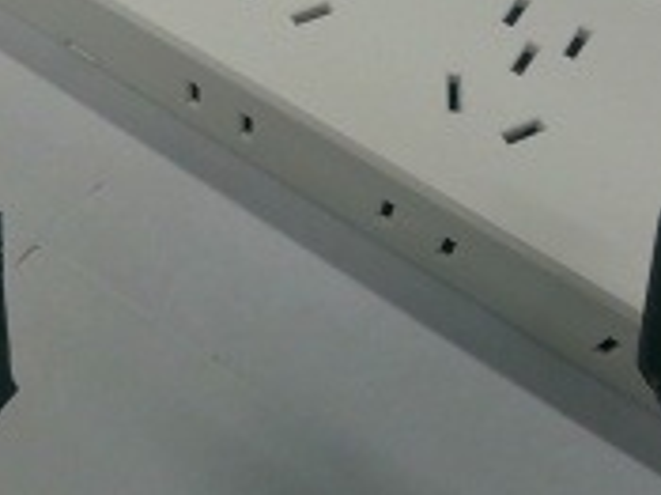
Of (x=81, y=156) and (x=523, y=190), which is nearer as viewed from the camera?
(x=523, y=190)

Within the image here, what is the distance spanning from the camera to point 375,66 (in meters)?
0.149

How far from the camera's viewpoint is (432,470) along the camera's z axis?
5.75 inches

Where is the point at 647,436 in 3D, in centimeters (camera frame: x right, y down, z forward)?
(5.5, 3.3, 15.2)

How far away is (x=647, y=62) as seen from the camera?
0.506ft

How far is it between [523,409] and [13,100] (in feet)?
0.388

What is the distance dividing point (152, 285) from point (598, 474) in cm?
8.6

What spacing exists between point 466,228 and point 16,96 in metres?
0.097

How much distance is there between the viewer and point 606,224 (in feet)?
0.461

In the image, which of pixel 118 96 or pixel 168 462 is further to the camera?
pixel 118 96

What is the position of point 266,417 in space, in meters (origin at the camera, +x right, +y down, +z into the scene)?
(-0.012, 0.030, 0.147)

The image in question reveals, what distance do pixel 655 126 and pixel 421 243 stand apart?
4.5 cm

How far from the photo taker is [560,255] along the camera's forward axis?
0.138m

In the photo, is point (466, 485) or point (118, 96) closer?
point (466, 485)

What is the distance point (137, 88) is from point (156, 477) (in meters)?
0.078

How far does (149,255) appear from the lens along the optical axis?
0.513 ft

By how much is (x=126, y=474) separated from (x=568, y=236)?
0.276ft

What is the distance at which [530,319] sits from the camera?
151 mm

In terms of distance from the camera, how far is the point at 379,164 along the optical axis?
142mm

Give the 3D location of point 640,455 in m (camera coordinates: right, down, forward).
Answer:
(0.053, 0.036, 0.151)

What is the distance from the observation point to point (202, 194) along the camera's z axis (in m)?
0.162
